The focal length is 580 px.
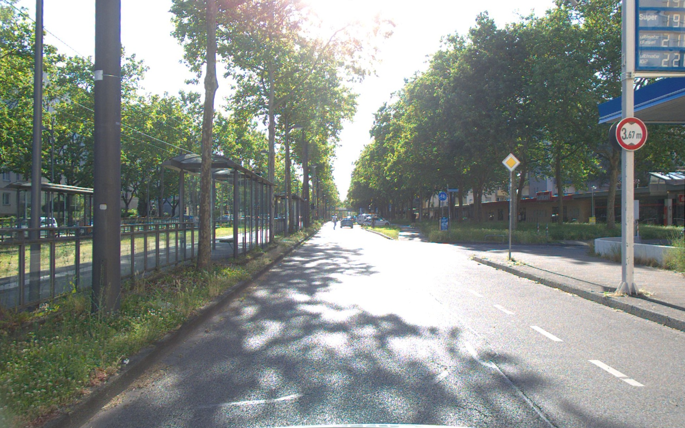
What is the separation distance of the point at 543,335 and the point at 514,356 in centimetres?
142

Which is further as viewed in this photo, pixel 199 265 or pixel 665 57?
pixel 199 265

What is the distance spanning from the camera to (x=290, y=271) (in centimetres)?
1585

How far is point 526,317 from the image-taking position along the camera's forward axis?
8910mm

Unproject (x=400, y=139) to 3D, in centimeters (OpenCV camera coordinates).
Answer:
(573, -742, 6360)

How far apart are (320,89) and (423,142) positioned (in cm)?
2006

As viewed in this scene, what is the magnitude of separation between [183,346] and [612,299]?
7.52 metres

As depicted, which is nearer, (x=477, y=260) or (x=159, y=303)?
(x=159, y=303)

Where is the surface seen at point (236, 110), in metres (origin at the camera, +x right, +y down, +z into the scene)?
(-6.53, -5.60, 33.60)

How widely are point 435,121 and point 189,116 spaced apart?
21751 mm

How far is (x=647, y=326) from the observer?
27.3 ft

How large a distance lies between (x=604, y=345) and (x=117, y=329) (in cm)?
577

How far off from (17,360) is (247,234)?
11.8m

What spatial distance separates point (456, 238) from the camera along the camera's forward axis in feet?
116

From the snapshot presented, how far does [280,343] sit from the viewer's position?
7083 millimetres

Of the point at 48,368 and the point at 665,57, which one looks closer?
the point at 48,368

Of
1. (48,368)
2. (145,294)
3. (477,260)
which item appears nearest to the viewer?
(48,368)

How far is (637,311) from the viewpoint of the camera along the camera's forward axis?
30.9ft

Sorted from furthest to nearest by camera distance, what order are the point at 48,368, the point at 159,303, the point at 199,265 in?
1. the point at 199,265
2. the point at 159,303
3. the point at 48,368

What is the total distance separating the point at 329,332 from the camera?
303 inches

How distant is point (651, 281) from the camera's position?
1233 centimetres

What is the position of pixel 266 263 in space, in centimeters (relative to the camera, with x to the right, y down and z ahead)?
(-232, 145, 1642)

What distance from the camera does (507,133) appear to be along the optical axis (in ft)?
123
